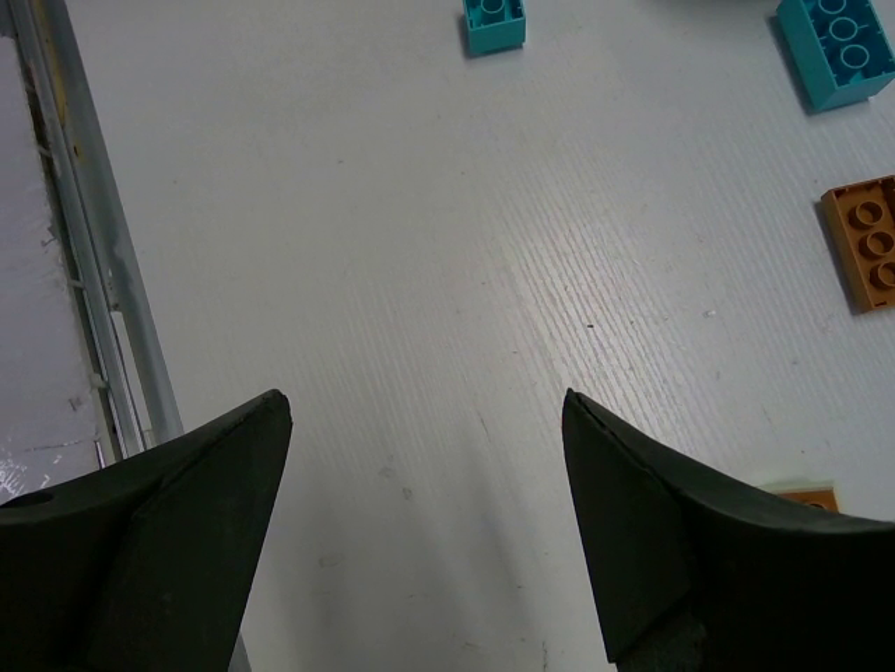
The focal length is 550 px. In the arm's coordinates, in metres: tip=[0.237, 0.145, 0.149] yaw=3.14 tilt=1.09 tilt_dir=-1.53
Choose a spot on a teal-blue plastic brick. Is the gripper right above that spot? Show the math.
Teal-blue plastic brick: pixel (495, 21)
Going straight down, the gripper lands at: (459, 428)
Offset right in the image ~ 0.021 m
Offset up in the image ~ 0.224 m
Image right, in the arm's axes = (cos(yaw), sin(yaw)) = (cos(3.14), sin(3.14)) = (-1.000, 0.002)
Image up, in the arm's axes = (-sin(yaw), cos(yaw)) = (-0.002, -1.000)
Move = offset right * image right + offset up * image up = 0.021 * (-1.000, 0.002) + 0.224 * (-0.002, -1.000) = (-0.021, -0.224) m
Goal = tip + move = (0.237, 0.145) + (-0.021, -0.224) = (0.216, -0.079) m
Length of the move = sqrt((-0.021)**2 + (-0.224)**2) = 0.225 m
Lined up (within 0.02 m)? 0.225 >= 0.02, so no
